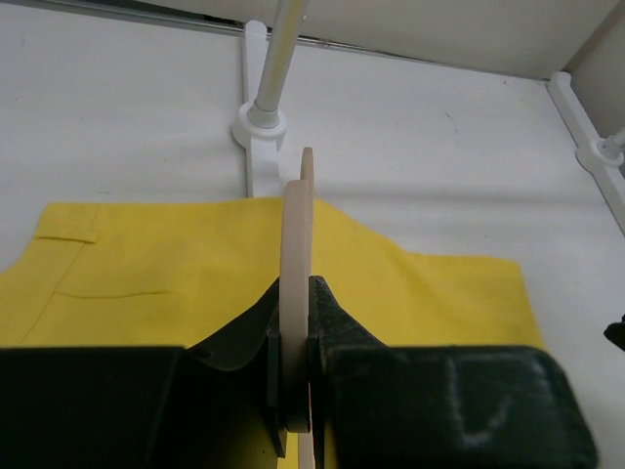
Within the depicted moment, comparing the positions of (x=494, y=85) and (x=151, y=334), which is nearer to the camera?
(x=151, y=334)

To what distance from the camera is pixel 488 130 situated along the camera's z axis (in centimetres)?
56.4

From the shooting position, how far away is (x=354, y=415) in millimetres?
30

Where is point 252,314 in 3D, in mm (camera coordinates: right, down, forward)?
(-17, 19, 101)

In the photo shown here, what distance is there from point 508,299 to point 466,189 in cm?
15.4

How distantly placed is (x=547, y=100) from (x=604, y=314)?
397mm

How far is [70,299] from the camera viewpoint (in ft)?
0.951

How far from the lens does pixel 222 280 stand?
31.8 centimetres

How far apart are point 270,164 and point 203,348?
0.334 metres

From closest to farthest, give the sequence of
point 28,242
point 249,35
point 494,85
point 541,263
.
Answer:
point 28,242 < point 541,263 < point 249,35 < point 494,85

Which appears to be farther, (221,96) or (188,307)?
(221,96)

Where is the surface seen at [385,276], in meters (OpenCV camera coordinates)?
(0.067, 0.034, 0.364)

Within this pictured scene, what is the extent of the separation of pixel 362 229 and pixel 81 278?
25.6 cm

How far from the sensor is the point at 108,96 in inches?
16.36

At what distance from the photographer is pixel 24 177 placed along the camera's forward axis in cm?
34.3

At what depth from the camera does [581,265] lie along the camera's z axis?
18.54 inches

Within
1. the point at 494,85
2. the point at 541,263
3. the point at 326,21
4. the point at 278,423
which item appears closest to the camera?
the point at 278,423

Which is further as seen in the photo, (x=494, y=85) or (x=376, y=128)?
(x=494, y=85)

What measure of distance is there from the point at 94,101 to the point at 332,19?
36.2 cm

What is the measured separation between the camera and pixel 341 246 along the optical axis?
370mm

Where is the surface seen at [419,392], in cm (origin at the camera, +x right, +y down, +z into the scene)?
(0.8, 1.2, 3.1)

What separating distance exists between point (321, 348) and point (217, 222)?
29.1cm

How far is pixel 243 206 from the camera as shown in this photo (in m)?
0.359
